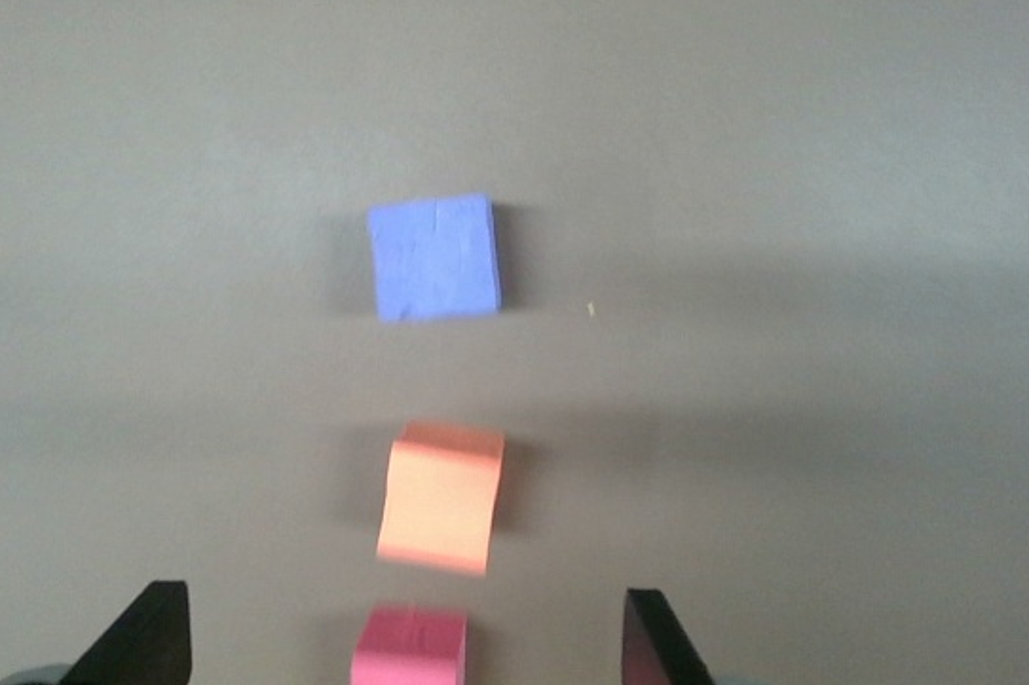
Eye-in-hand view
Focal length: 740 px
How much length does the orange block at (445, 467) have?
around 0.081 metres
